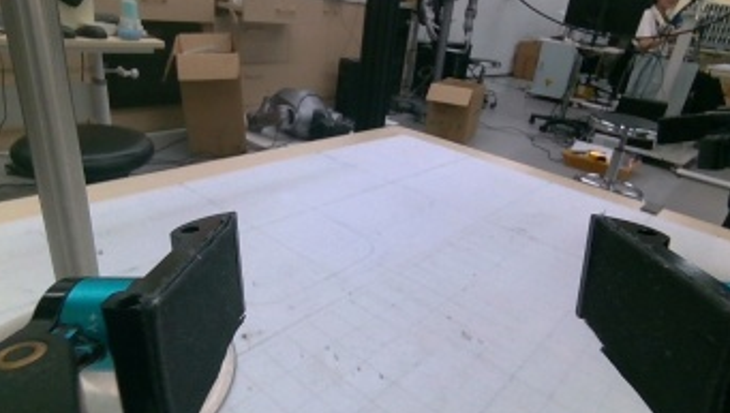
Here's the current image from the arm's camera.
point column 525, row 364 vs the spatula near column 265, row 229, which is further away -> not in the image
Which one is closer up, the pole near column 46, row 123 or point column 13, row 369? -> point column 13, row 369
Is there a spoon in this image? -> no
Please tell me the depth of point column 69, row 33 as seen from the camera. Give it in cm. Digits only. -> 133.9
